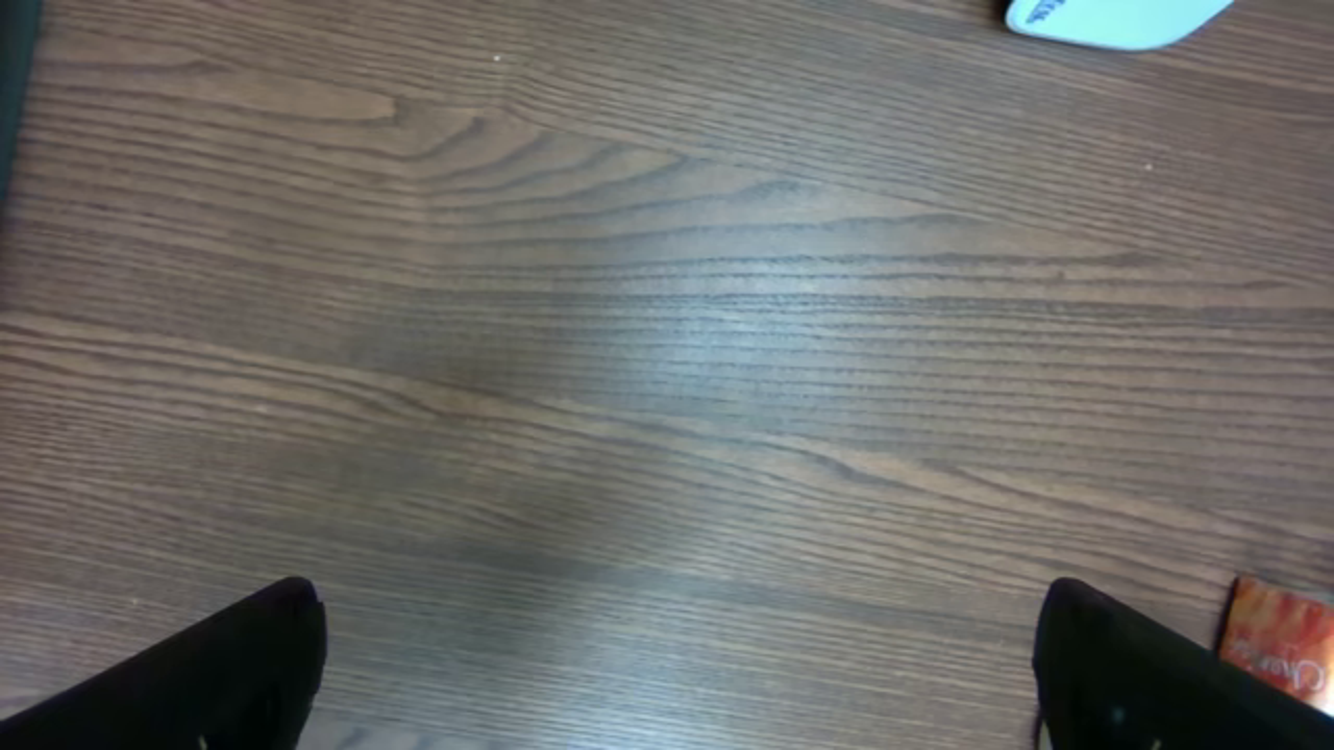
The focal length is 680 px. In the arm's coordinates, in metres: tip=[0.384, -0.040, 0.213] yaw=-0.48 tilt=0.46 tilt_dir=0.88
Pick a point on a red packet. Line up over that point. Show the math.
Red packet: pixel (1280, 621)
Spot straight below the gripper: (617, 446)
Error right in the picture ≈ 0.311 m
Error up in the picture ≈ -0.078 m
Picture right, in the arm's axes = (cos(yaw), sin(yaw)) = (cos(-0.48), sin(-0.48)) = (0.887, -0.462)
Picture up, in the arm's axes = (-sin(yaw), cos(yaw)) = (0.462, 0.887)
Move = error right × picture right + error up × picture up = 0.311 × (0.887, -0.462) + (-0.078) × (0.462, 0.887) = (0.240, -0.213) m
Target = tip + move = (0.384, -0.040) + (0.240, -0.213) = (0.624, -0.253) m
Length of the move = √(0.240² + (-0.213)²) = 0.321 m
Already lined up (within 0.02 m)? 0.321 ≥ 0.02, so no
